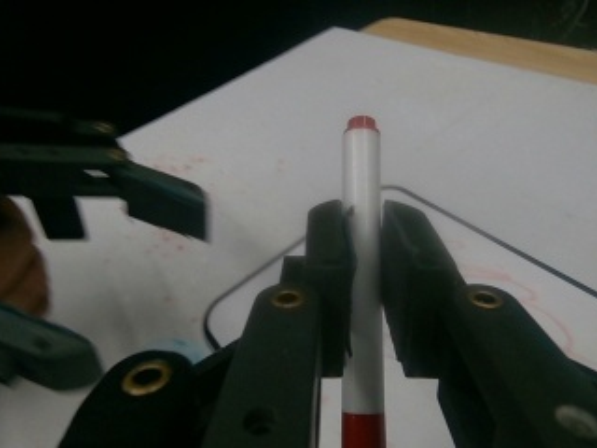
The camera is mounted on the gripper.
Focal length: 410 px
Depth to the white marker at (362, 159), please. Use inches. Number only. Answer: 4.1
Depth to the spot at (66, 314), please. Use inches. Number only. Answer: 11.1
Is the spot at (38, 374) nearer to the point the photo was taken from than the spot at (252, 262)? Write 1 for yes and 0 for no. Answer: 1
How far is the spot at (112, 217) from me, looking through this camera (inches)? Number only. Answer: 13.8
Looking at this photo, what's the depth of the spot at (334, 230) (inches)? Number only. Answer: 3.5
